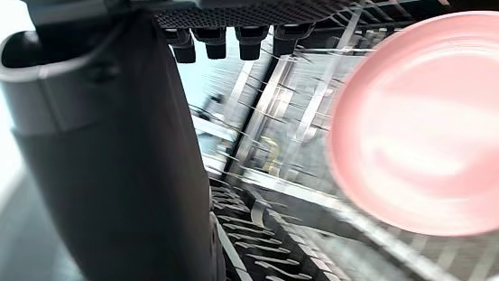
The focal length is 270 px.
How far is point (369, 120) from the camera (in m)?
0.300
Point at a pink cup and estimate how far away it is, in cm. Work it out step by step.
Position in the image: (427, 125)
Edge pixels: (419, 23), (419, 232)
Size in pixels = 232 − 23 = 209 px
Real size ≈ 19.0 cm
Distance = focal length × real size ÷ size in pixels = 270 × 19.0 ÷ 209 = 24.5 cm
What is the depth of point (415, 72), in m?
0.276
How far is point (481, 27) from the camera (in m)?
0.231
